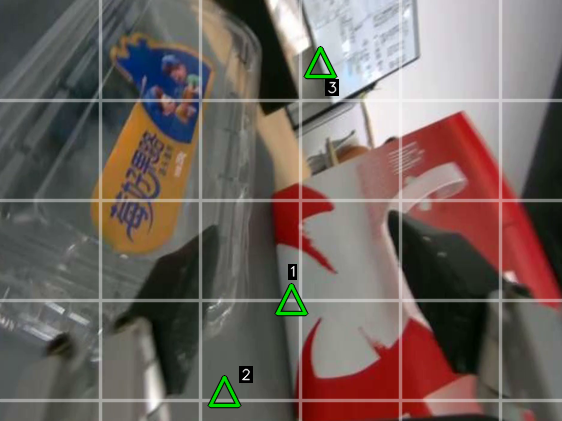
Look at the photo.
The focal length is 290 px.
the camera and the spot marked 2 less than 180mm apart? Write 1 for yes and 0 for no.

0

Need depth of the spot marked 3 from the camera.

2879mm

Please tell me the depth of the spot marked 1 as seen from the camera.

399mm

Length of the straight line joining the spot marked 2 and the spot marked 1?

168mm

